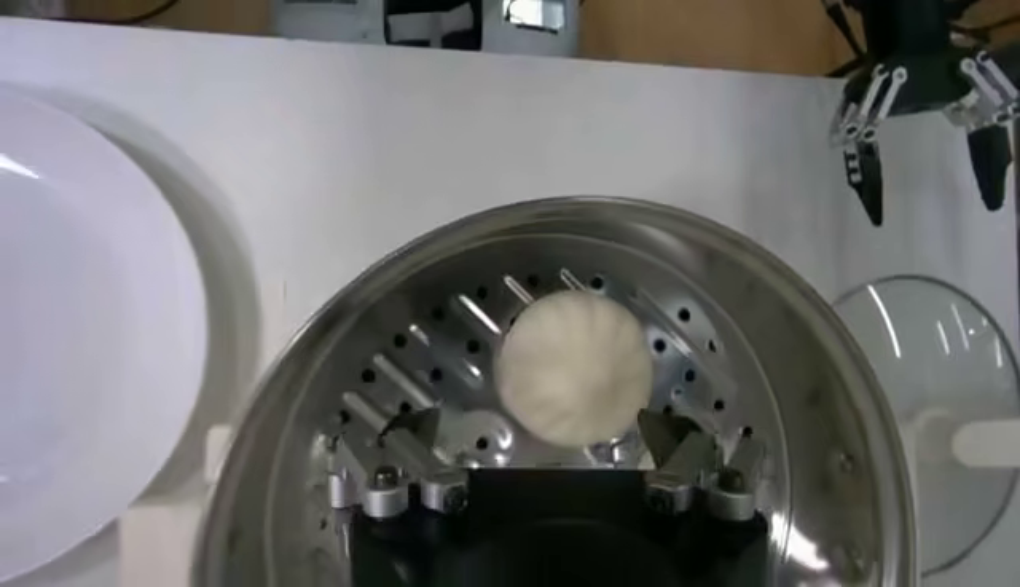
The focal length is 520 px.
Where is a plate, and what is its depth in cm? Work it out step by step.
Location: (104, 324)
Opposite edges: (103, 137), (103, 527)
Span in the image = 527 − 137 = 390 px
True span ≈ 25.3 cm
Distance from the camera = focal length × true span / span in the image = 520 × 25.3 / 390 = 33.7 cm
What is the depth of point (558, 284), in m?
0.27
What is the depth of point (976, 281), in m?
0.53
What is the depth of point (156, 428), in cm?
34.7
